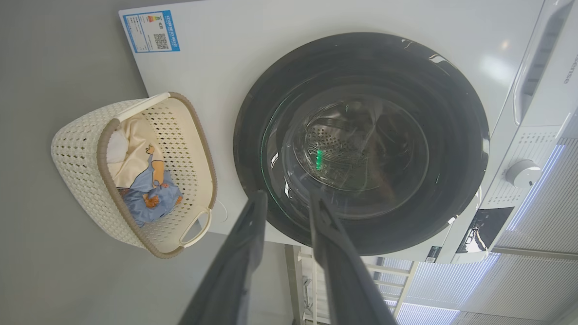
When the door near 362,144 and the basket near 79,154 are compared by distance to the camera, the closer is the basket.
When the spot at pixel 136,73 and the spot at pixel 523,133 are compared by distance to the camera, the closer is the spot at pixel 523,133.
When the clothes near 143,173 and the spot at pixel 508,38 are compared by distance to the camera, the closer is the spot at pixel 508,38.
